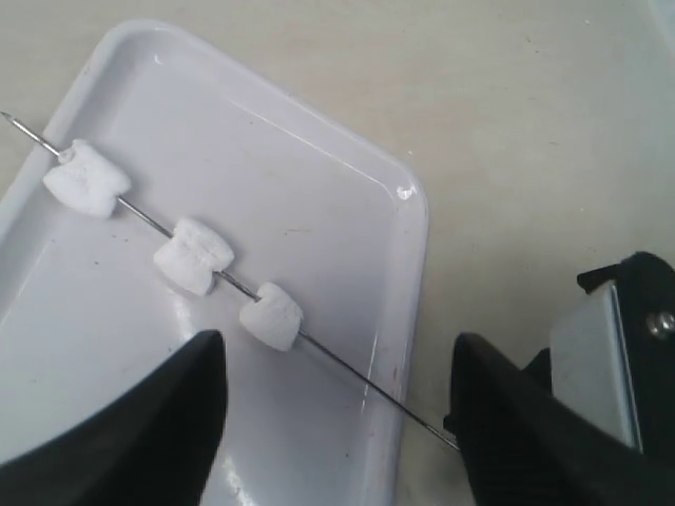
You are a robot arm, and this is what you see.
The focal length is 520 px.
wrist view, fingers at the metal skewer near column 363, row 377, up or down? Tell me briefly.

Down, as the camera sees it.

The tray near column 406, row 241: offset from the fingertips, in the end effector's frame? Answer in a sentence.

Move the gripper 3.9 centimetres right, 4.0 centimetres down and 17.6 centimetres forward.

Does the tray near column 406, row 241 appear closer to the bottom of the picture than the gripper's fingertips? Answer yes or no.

No.

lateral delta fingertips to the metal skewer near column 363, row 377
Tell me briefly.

About 1.2 centimetres right.

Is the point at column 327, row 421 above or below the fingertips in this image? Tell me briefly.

In the image, the point at column 327, row 421 is below the fingertips.

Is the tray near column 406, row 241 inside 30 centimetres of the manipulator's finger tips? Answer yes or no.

yes

